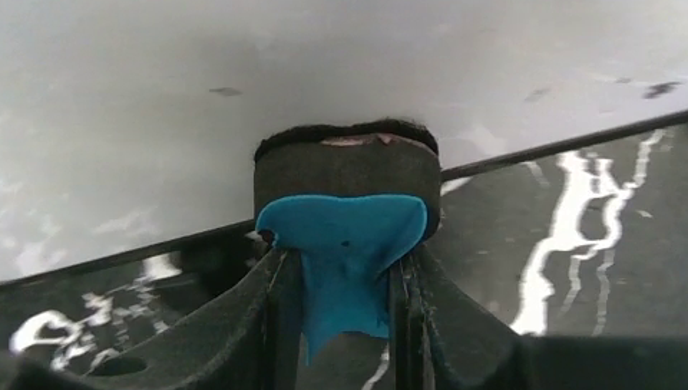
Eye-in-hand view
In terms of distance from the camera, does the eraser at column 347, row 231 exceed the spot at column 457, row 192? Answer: nope
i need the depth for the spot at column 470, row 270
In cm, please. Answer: roughly 18.0 cm
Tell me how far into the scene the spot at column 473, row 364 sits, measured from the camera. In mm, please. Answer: roughly 73 mm
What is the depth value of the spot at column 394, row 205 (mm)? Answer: roughly 117 mm
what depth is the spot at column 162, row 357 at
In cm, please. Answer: roughly 7.9 cm
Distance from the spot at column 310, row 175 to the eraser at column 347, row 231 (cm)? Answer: roughly 1.4 cm
